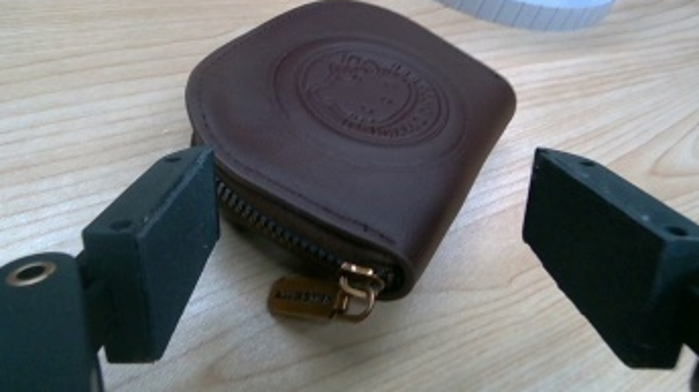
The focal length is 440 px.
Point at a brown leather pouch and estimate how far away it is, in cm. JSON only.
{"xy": [352, 114], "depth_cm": 13.1}
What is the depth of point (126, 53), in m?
0.173
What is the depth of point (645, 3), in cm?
29.2
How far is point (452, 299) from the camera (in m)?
0.132
